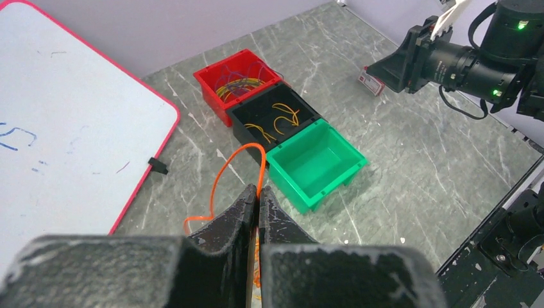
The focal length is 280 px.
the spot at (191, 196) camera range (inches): 20
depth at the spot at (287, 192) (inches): 20
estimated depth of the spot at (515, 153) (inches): 25
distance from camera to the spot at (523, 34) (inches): 12
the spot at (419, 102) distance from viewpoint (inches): 27
